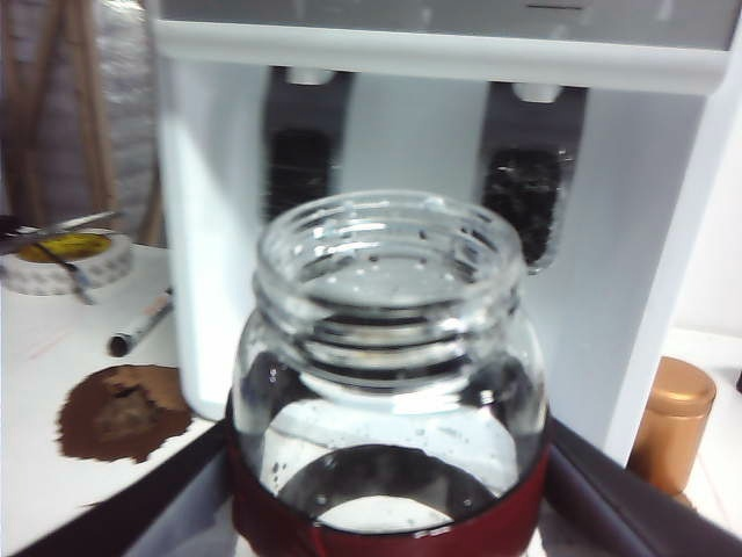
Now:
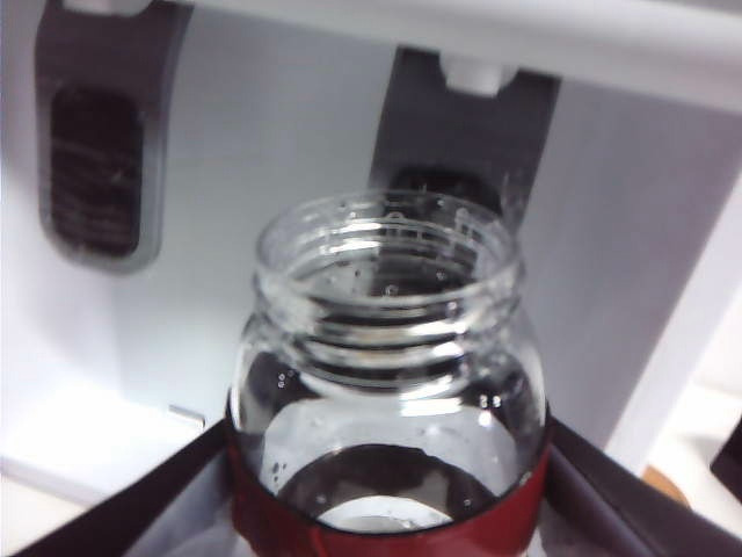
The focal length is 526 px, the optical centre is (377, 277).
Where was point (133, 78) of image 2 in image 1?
[325, 119]
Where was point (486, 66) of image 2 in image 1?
[544, 86]
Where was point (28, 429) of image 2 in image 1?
[220, 382]
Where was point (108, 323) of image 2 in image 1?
hidden
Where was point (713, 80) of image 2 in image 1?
[667, 79]
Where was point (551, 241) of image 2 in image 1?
[589, 189]
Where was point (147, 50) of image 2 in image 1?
[334, 102]
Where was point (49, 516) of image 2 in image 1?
hidden
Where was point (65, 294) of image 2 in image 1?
[247, 278]
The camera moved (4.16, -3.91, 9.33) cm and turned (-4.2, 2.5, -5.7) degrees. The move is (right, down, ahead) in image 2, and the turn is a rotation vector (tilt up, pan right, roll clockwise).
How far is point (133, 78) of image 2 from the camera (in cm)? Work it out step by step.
Same point in image 1: (325, 119)
Lens distortion: small
With the camera's turn undone = (325, 119) rotated by (4.2, -2.5, 5.7) degrees = (319, 69)
Parallax in x = 319 - 133 = 186 px
Pixels from centre = 319 - 377 = -58 px
Depth = (focal length * move right - pixels from centre * move ahead) / parallax = (526 * 4.16 - (-58) * 9.33) / 186 = (2188.16 - (-541.14)) / 186 = 2729.3 / 186 = 14.7 cm
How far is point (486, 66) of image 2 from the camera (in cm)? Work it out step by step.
Same point in image 1: (544, 86)
Lens distortion: small
With the camera's turn undone = (544, 86) rotated by (4.2, -2.5, 5.7) degrees = (544, 61)
Parallax in x = 544 - 486 = 58 px
Pixels from centre = 544 - 377 = 167 px
Depth = (focal length * move right - pixels from centre * move ahead) / parallax = (526 * 4.16 - 167 * 9.33) / 58 = (2188.16 - 1558.11) / 58 = 630.05 / 58 = 10.9 cm
